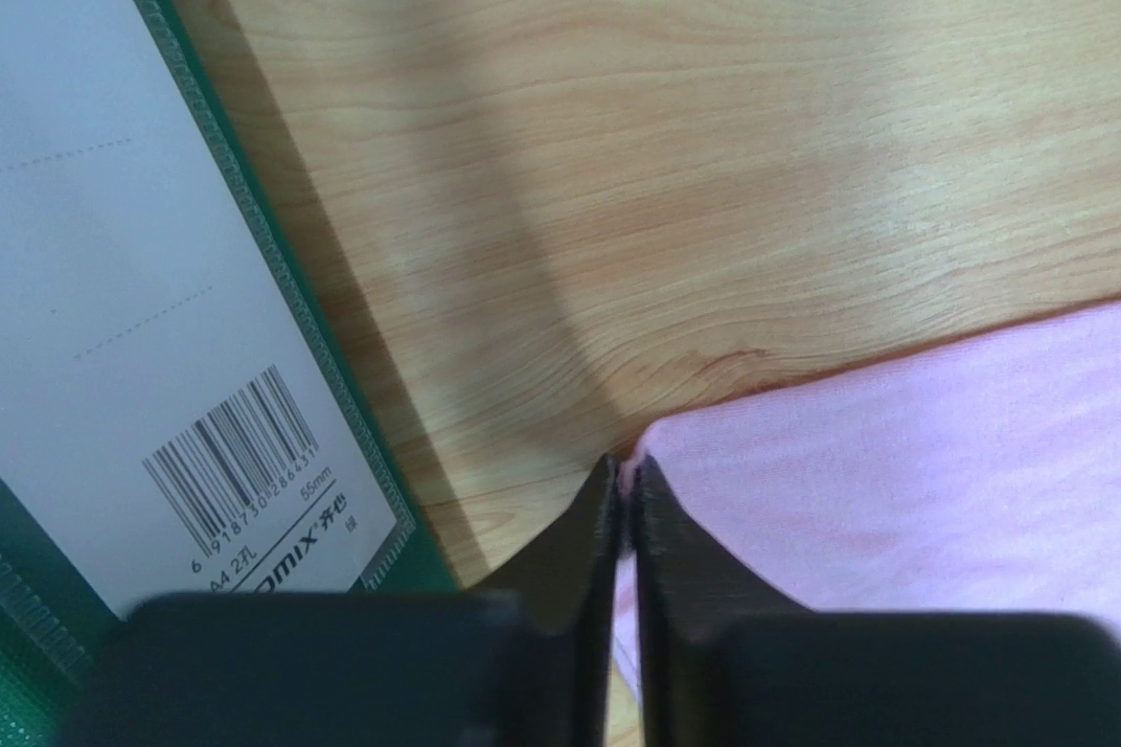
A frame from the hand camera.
Tell me how wide the barcode label at (x=236, y=456) is. [cm] 1.6 cm
The length of the barcode label at (x=236, y=456) is what (cm)? 2.4 cm
Estimate the distance that separates the barcode label at (x=236, y=456) and the pink cloth at (x=1041, y=467). [cm] 16.1 cm
Depth-wise, which is further back, the pink cloth at (x=1041, y=467) or the barcode label at (x=236, y=456)? the pink cloth
